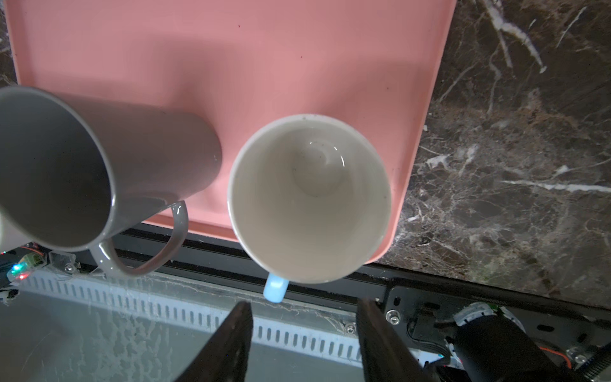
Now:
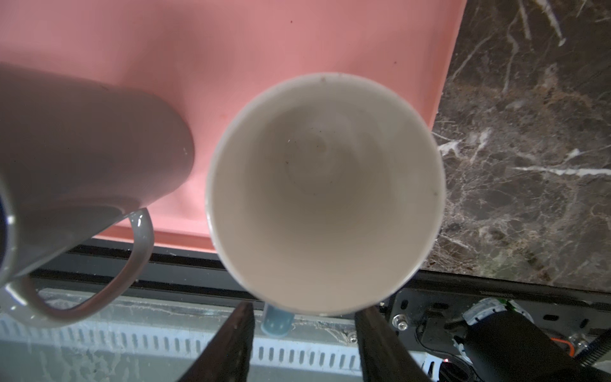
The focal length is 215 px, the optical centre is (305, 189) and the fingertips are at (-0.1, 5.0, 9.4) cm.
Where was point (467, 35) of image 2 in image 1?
[452, 64]
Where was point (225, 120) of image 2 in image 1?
[246, 135]
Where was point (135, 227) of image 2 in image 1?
[175, 214]
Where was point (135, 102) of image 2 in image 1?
[181, 121]
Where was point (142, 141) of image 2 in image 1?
[186, 150]
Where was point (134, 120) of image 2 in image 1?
[181, 135]
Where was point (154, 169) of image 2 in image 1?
[193, 171]
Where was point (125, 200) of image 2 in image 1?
[169, 195]
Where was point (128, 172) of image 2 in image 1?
[176, 172]
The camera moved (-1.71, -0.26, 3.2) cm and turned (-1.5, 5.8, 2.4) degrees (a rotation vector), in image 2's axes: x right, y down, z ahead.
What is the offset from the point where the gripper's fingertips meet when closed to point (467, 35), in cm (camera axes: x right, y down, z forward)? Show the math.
Match in image 1: (452, 64)
Lens distortion: small
Without the rotation = (452, 64) rotated by (1.5, -5.8, -2.4) degrees = (419, 59)
Parallax in x = 419 - 467 = -48 px
Pixels from centre = 419 - 305 = 114 px
Depth = (focal length × move right - pixels from centre × move ahead) / parallax = (215 × (-1.71) - 114 × 3.2) / (-48) = (-367.65 - 364.8) / (-48) = -732.45 / (-48) = 15.3 cm
Right of the camera ≈ 11.6 cm
Down from the camera ≈ -10.4 cm
Offset = (right, down, depth) - fingertips = (11.6, -10.4, 15.3) - (-0.1, 5.0, 9.4) = (11.7, -15.4, 5.9) cm
Would closing now pinch that exact spot? no
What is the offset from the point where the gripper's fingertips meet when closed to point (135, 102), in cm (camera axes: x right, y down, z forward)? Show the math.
Match in image 1: (181, 121)
Lens distortion: small
Without the rotation = (181, 121) rotated by (1.5, -5.8, -2.4) degrees = (146, 116)
Parallax in y = 116 - 102 = 14 px
Pixels from centre = 116 - 189 = -73 px
Depth = (focal length × move down - pixels from centre × move ahead) / parallax = (215 × (-0.26) - (-73) × 3.2) / 14 = (-55.9 - (-233.6)) / 14 = 177.7 / 14 = 12.7 cm
Right of the camera ≈ -10.1 cm
Down from the camera ≈ -4.8 cm
Offset = (right, down, depth) - fingertips = (-10.1, -4.8, 12.7) - (-0.1, 5.0, 9.4) = (-10.0, -9.8, 3.3) cm
Would closing now pinch that exact spot? no
